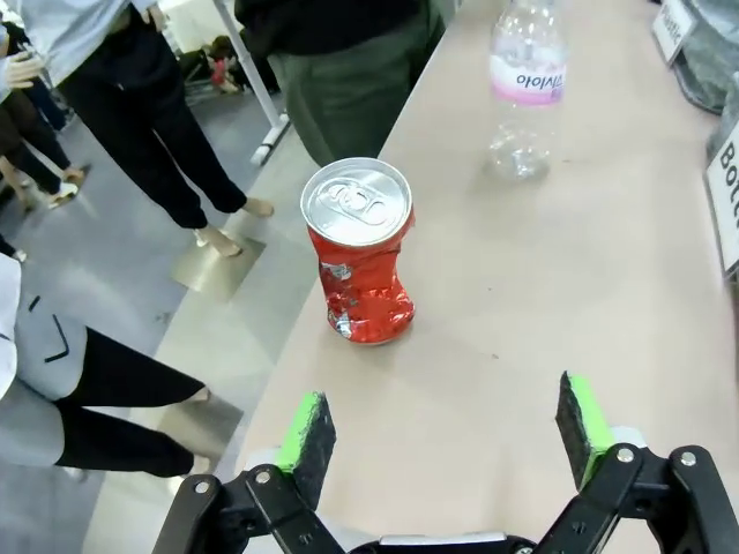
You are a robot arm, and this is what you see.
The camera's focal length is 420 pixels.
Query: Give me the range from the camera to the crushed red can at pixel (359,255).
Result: 19.0cm.
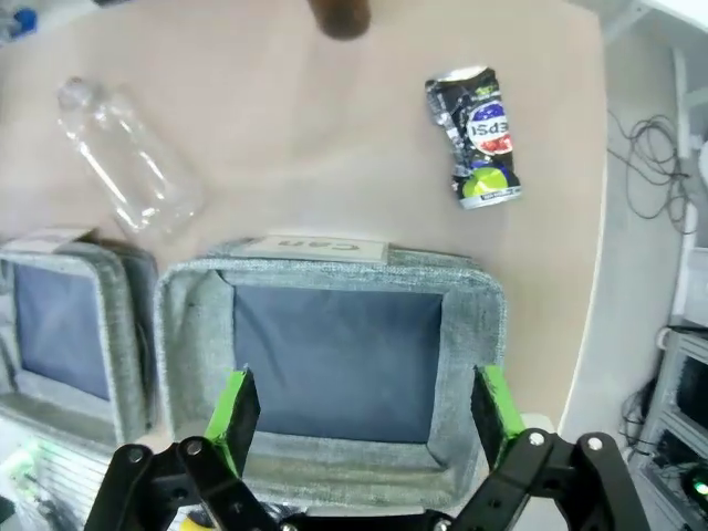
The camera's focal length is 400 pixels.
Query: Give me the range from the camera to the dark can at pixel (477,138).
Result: 31.7cm.
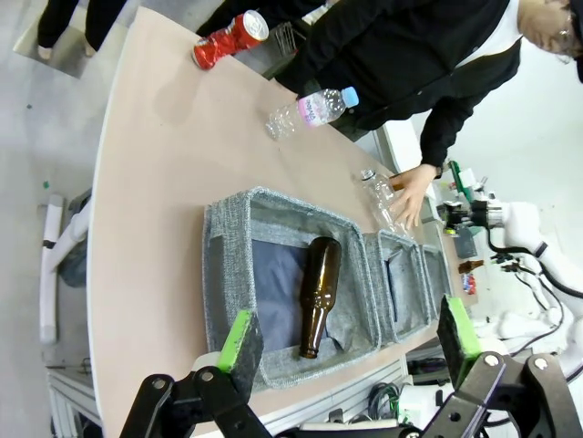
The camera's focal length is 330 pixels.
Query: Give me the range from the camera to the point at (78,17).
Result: 110.6cm.
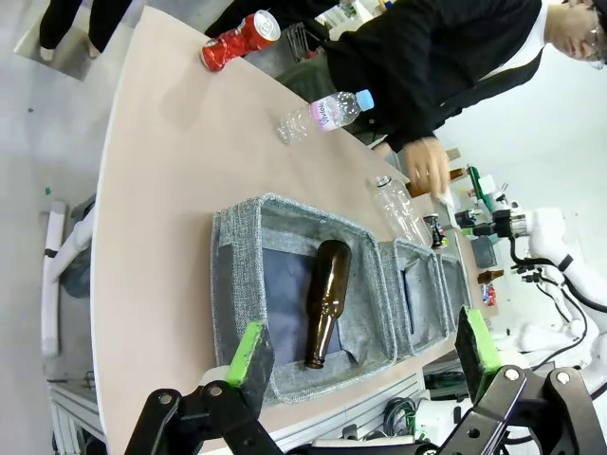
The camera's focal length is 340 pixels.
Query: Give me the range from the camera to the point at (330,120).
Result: 52.9cm.
